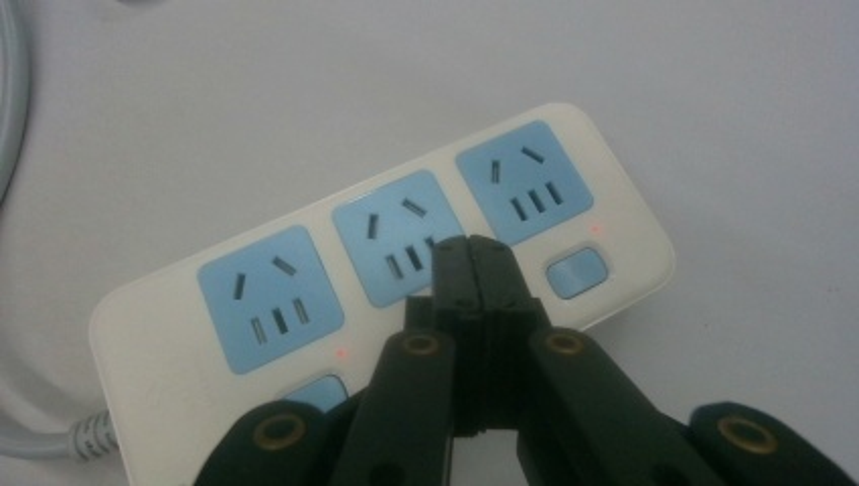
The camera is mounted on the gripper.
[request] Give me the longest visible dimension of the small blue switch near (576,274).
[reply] 1.8 cm
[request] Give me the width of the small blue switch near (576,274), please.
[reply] 1.1 cm
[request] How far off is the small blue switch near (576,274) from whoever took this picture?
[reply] 13.0 cm
